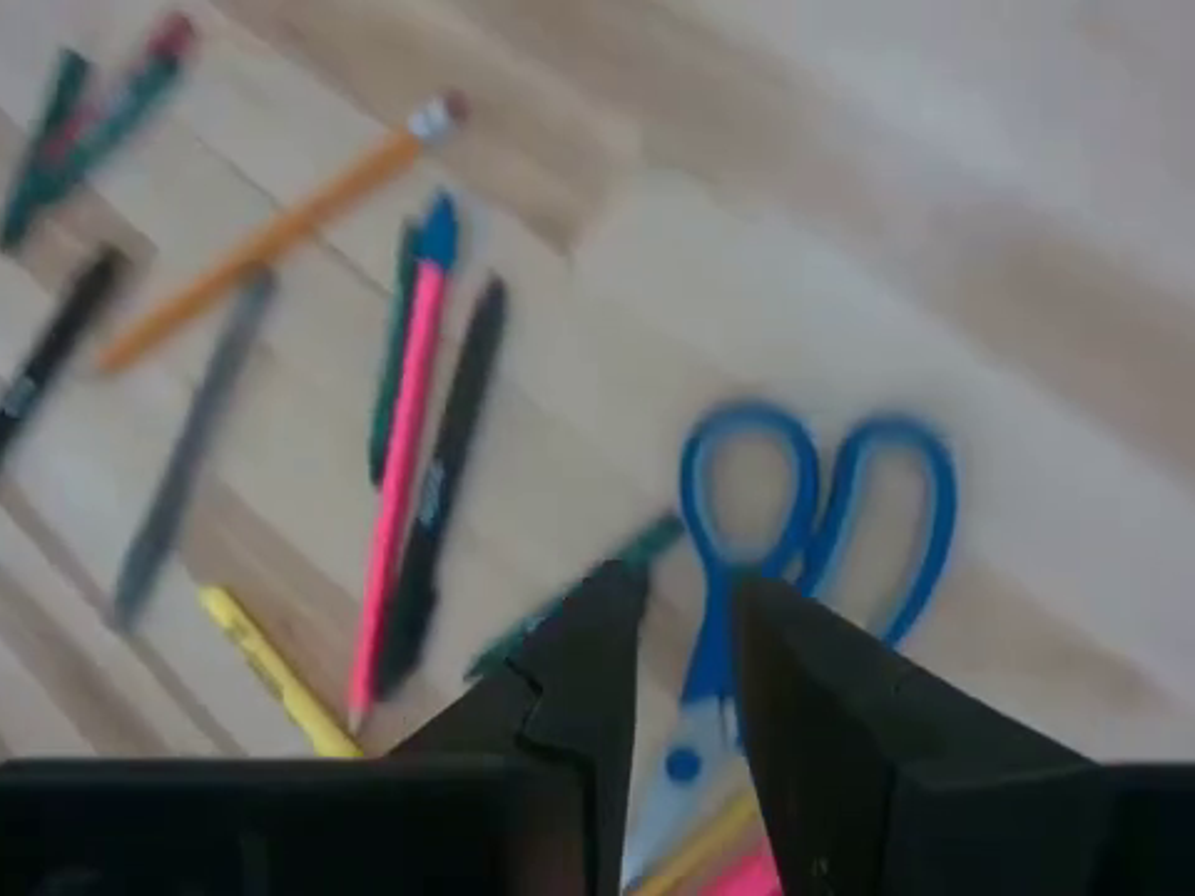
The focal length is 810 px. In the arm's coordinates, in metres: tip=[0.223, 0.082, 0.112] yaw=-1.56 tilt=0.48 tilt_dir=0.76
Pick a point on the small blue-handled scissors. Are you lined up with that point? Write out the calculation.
Small blue-handled scissors: at (815, 536)
Spot straight below the gripper: (791, 513)
Offset right in the image ~ 0.007 m
Offset up in the image ~ -0.006 m
Image right, in the arm's axes = (cos(yaw), sin(yaw)) = (cos(-1.56), sin(-1.56)) = (0.011, -1.000)
Image up, in the arm's axes = (-sin(yaw), cos(yaw)) = (1.000, 0.011)
Move = offset right * image right + offset up * image up = 0.007 * (0.011, -1.000) + (-0.006) * (1.000, 0.011) = (-0.006, -0.007) m
New position = tip + move = (0.223, 0.082) + (-0.006, -0.007) = (0.217, 0.075) m
Length of the move = sqrt((-0.006)**2 + (-0.007)**2) = 0.009 m
Lined up (within 0.02 m)? 0.009 < 0.02, so yes
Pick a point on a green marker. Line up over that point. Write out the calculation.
Green marker: at (656, 538)
Spot straight below the gripper: (791, 513)
Offset right in the image ~ -0.040 m
Offset up in the image ~ -0.010 m
Image right, in the arm's axes = (cos(yaw), sin(yaw)) = (cos(-1.56), sin(-1.56)) = (0.011, -1.000)
Image up, in the arm's axes = (-sin(yaw), cos(yaw)) = (1.000, 0.011)
Move = offset right * image right + offset up * image up = -0.040 * (0.011, -1.000) + (-0.010) * (1.000, 0.011) = (-0.010, 0.040) m
New position = tip + move = (0.223, 0.082) + (-0.010, 0.040) = (0.213, 0.122) m
Length of the move = sqrt((-0.010)**2 + 0.040**2) = 0.041 m
Lined up already (within 0.02 m)? 0.041 >= 0.02, so no
